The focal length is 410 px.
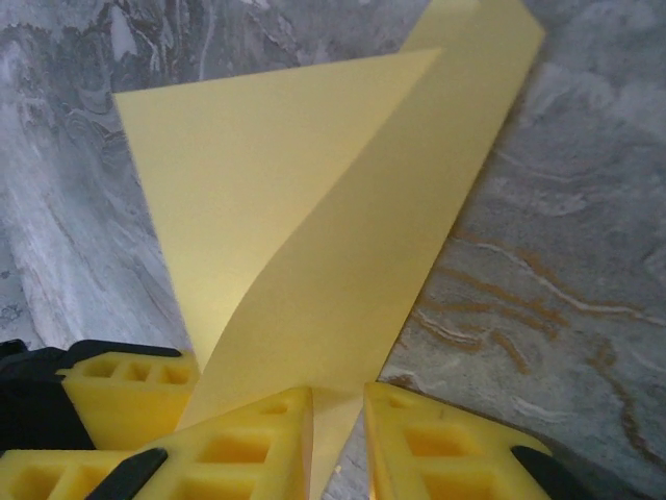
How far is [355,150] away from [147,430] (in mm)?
117

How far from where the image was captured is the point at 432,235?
7.5 centimetres

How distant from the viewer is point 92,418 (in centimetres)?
13.3

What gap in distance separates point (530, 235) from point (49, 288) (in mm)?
476

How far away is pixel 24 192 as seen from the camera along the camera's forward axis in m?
0.371

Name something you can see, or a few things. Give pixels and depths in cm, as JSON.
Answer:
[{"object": "paper", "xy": [313, 208], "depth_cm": 8.8}]

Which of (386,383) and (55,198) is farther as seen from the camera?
(55,198)

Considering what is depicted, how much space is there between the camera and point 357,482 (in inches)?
4.44

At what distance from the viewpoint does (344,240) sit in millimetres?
84

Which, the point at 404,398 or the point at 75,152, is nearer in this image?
the point at 404,398

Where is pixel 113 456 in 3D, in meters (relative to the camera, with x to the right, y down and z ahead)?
(-0.039, 0.037, 0.072)

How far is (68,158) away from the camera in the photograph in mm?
239

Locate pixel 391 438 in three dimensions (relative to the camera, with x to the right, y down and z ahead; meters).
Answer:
(0.009, 0.031, 0.067)

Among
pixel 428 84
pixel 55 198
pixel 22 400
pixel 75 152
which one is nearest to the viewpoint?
pixel 428 84

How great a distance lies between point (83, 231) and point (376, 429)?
0.822ft

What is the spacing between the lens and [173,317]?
0.182m

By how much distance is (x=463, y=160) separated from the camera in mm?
67
